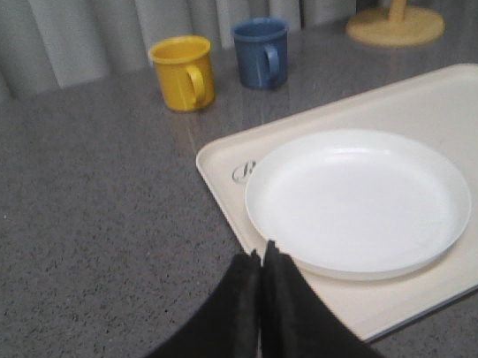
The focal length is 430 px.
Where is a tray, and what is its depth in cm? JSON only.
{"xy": [474, 113], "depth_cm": 49.0}
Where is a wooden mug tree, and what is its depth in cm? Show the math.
Position in the image: (403, 25)
Opposite edges: (349, 20), (443, 20)
Size in pixels = 443 - 349 = 94 px
Physical size ≈ 15.1 cm
Distance from the camera = focal length * physical size / size in pixels = 430 * 15.1 / 94 = 69.1 cm
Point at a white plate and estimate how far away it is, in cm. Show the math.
Position in the image: (360, 203)
Opposite edges: (246, 204), (470, 204)
Size in pixels = 470 - 246 = 224 px
Physical size ≈ 18.2 cm
Distance from the camera = focal length * physical size / size in pixels = 430 * 18.2 / 224 = 34.9 cm
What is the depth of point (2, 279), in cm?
35.2
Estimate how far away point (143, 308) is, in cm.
31.6
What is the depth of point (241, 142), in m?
0.478
